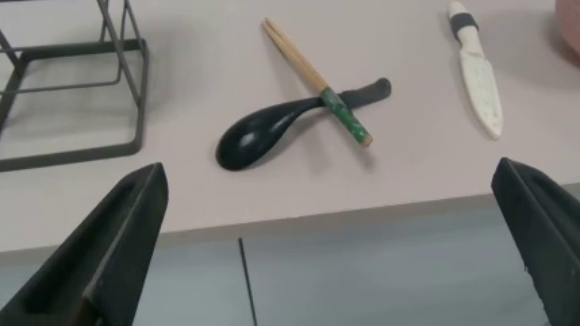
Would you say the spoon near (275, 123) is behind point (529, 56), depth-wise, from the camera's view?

No.

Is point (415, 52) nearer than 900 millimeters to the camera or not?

Yes.

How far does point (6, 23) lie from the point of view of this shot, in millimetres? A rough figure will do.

486 millimeters.

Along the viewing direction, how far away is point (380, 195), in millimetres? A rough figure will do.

318 millimeters.

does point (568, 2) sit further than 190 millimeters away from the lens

Yes.

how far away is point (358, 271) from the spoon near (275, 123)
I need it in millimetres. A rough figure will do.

164 millimeters.

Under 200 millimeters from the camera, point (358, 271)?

No.

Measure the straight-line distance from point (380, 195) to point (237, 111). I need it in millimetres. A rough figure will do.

145 millimeters.

